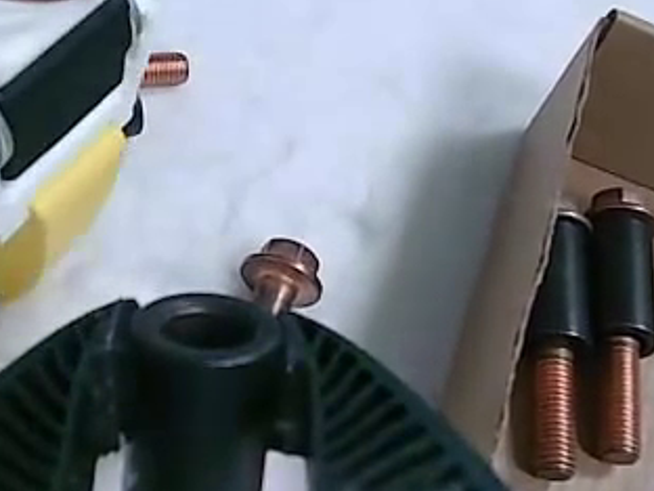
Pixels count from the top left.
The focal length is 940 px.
distance from camera to the spot at pixel (204, 152): 26.5cm
distance the spot at pixel (126, 181) to the spot at pixel (650, 225): 14.0cm
the spot at pixel (569, 351) or the spot at pixel (493, 194) nearer camera: The spot at pixel (569, 351)
the spot at pixel (407, 229) depth: 26.8cm
depth at the spot at pixel (590, 468): 23.7cm
the spot at pixel (126, 181) camera distance: 25.2cm
